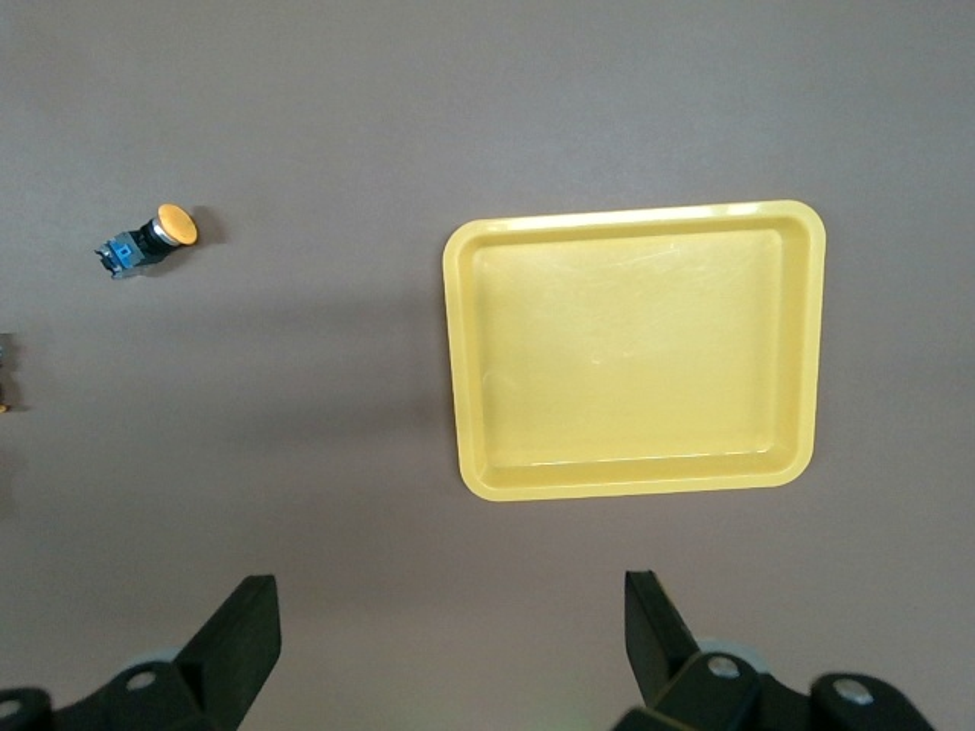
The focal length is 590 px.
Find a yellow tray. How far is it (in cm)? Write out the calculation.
Location: (634, 349)
Endpoints: (451, 363), (819, 340)
Span in pixels = sqrt((819 - 451)^2 + (363 - 340)^2) = 369 px
Real span: about 33.7 cm
Depth = focal length * real span / span in pixels = 590 * 33.7 / 369 = 53.9 cm
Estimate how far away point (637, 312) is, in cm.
55.0
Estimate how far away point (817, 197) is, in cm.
52.3
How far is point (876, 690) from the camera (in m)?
0.093
